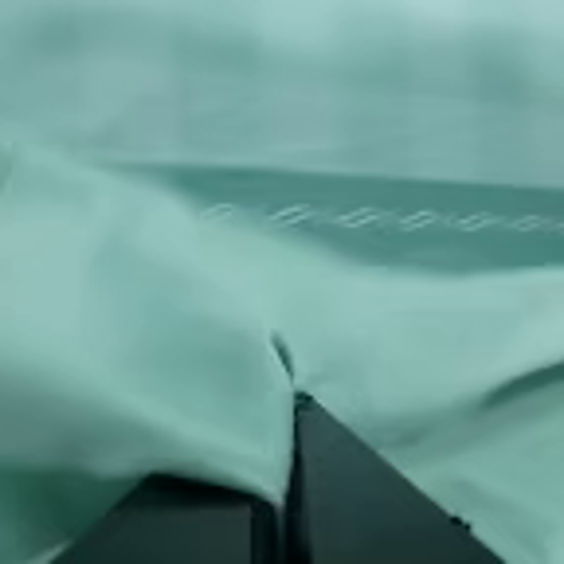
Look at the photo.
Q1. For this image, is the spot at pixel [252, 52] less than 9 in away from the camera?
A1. no

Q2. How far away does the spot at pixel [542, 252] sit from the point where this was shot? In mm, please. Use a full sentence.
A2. The distance between the lens and the spot at pixel [542, 252] is 485 mm.

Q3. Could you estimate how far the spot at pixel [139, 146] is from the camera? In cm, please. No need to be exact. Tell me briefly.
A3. The spot at pixel [139, 146] sits 37 cm from the camera.

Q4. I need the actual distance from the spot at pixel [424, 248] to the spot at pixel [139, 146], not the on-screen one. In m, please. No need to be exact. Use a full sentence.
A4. The 3D distance between the spot at pixel [424, 248] and the spot at pixel [139, 146] comes to 0.15 m.

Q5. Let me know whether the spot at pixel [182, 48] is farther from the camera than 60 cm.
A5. no

